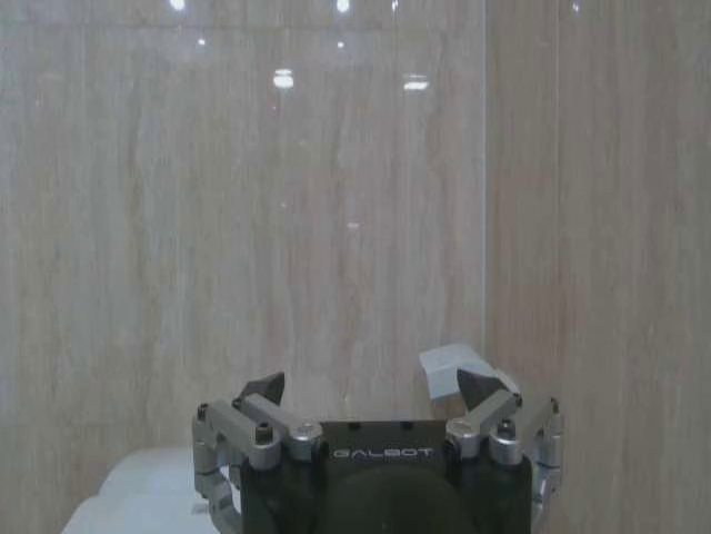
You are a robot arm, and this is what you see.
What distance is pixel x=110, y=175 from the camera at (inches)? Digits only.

27.5

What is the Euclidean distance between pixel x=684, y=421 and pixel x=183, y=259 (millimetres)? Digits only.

749

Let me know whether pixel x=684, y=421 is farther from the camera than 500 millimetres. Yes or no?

No

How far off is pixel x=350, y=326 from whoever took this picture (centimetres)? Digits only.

71.1

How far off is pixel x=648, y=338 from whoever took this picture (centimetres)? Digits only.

34.4

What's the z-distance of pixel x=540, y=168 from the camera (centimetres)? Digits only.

53.1

